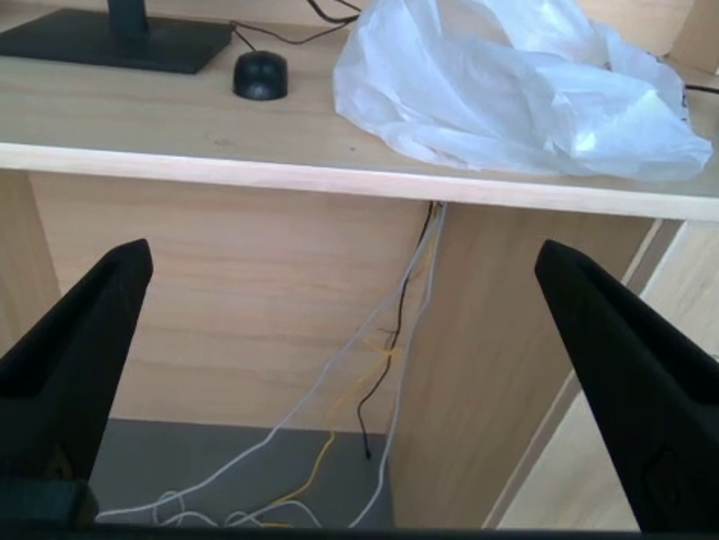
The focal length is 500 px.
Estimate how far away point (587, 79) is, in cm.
25.4
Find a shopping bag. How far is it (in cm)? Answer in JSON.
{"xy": [509, 84], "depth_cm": 29.0}
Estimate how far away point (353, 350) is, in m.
1.047
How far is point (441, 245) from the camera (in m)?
0.842
